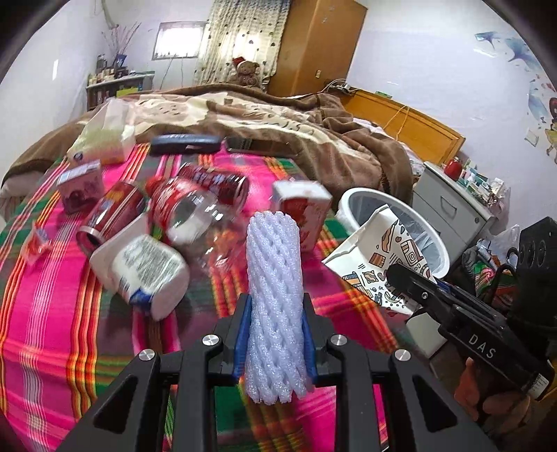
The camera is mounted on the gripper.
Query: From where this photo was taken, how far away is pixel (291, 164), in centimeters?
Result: 41.9 cm
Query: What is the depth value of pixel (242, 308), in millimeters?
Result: 98 mm
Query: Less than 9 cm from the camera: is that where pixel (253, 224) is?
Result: no
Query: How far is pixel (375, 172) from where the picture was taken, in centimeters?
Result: 78.3 cm
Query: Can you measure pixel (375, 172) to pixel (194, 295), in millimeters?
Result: 847 mm
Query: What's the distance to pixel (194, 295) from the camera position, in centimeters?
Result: 17.4 cm
